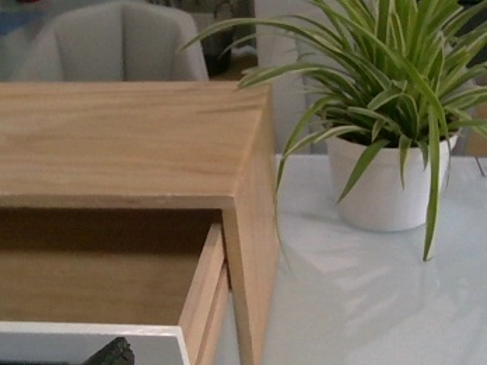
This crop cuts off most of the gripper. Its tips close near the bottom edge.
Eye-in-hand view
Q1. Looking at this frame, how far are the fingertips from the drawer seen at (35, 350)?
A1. 28.2 centimetres.

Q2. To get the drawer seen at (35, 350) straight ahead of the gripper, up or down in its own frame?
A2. Down.

